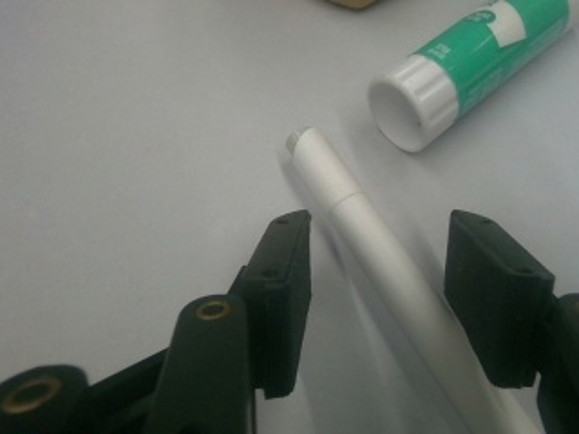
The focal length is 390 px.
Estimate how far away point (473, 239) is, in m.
0.076
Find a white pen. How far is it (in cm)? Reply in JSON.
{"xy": [491, 411], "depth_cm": 7.9}
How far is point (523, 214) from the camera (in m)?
0.119
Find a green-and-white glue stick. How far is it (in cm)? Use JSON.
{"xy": [422, 94], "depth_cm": 11.0}
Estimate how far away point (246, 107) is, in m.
0.135
